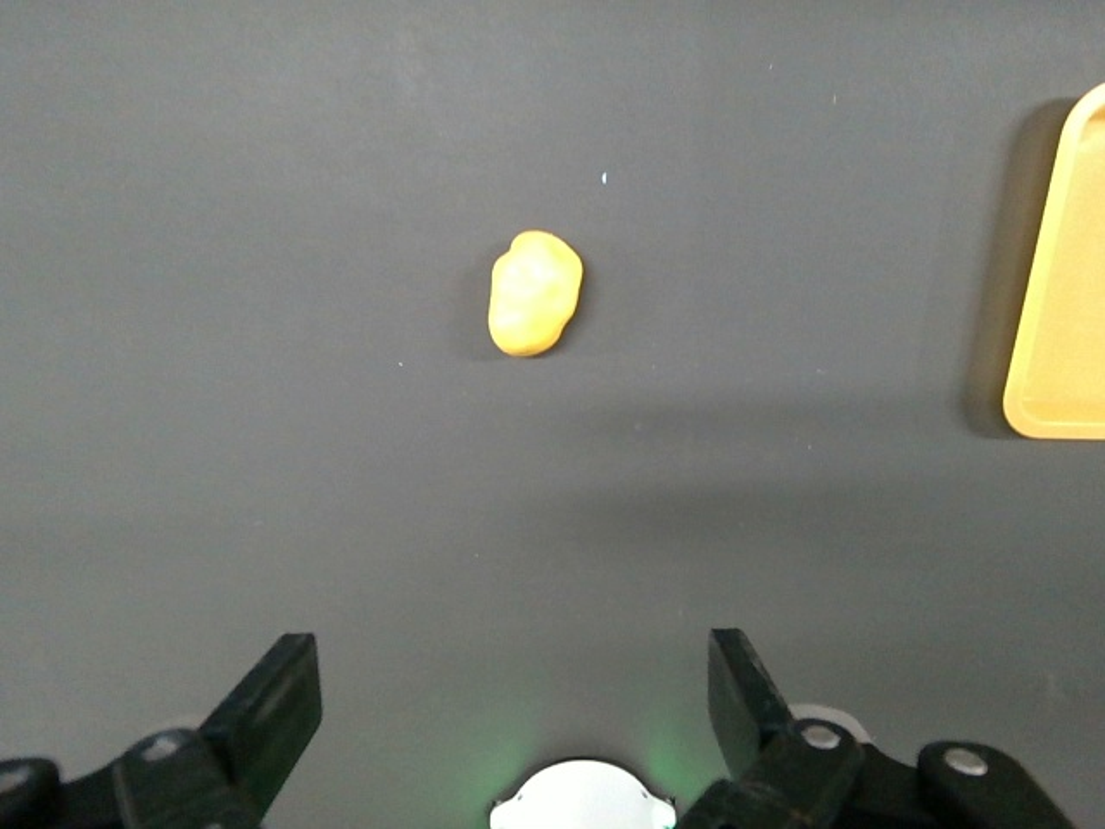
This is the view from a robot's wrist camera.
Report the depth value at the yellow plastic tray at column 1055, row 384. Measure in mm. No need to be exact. 531 mm
